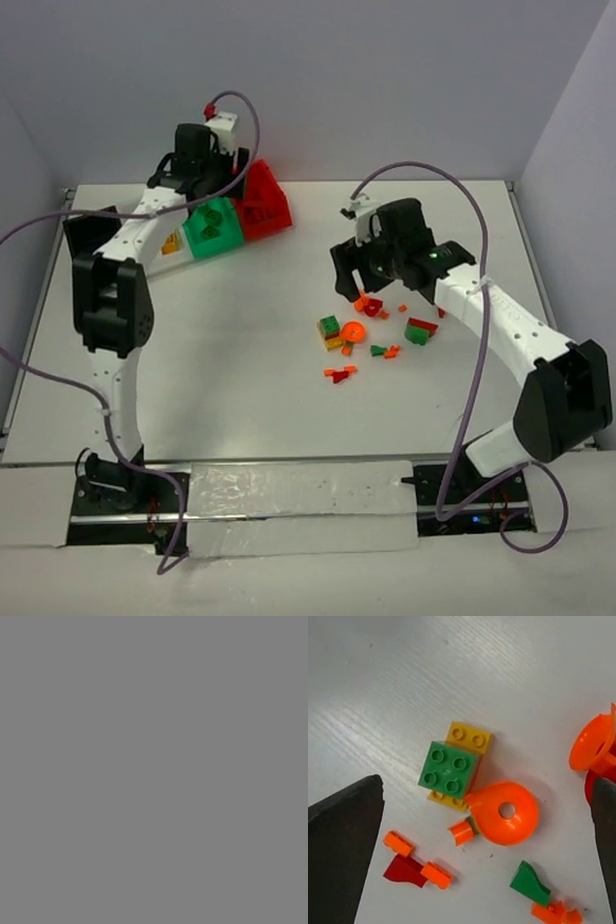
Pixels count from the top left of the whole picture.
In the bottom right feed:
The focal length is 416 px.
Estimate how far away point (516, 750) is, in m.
0.33
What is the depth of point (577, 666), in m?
0.32
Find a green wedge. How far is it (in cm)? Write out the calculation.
Position in the image: (529, 883)
Endpoints: (516, 873), (549, 893)
Size in the image = sqrt((549 - 516)**2 + (893 - 873)**2) = 39 px
True size ~ 3.1 cm
Distance from the camera = focal length * true size / size in the image = 416 * 3.1 / 39 = 33.1 cm
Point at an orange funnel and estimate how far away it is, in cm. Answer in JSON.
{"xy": [592, 743], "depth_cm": 31.1}
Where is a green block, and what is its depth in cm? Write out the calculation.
Position in the image: (447, 770)
Endpoints: (424, 762), (473, 778)
Size in the image = sqrt((473 - 424)**2 + (778 - 762)**2) = 52 px
True size ~ 3.5 cm
Distance from the camera = focal length * true size / size in the image = 416 * 3.5 / 52 = 28.0 cm
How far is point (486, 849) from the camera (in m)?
0.33
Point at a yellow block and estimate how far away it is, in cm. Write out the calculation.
Position in the image: (468, 738)
Endpoints: (447, 731), (488, 744)
Size in the image = sqrt((488 - 447)**2 + (744 - 731)**2) = 43 px
True size ~ 3.3 cm
Distance from the camera = focal length * true size / size in the image = 416 * 3.3 / 43 = 31.9 cm
